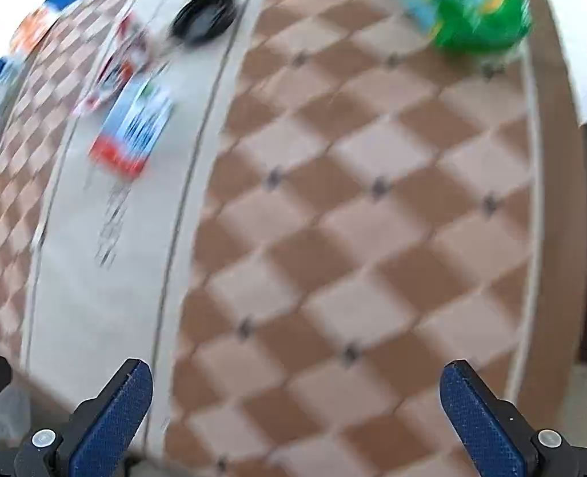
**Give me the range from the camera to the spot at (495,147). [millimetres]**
236 mm.

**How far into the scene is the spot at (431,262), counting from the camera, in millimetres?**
237 mm.

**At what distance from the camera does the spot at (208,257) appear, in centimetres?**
29.2 cm.

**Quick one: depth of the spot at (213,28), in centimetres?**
33.9 cm.

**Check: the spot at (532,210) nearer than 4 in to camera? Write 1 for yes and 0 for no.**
0

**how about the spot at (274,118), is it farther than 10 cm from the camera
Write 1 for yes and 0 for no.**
1

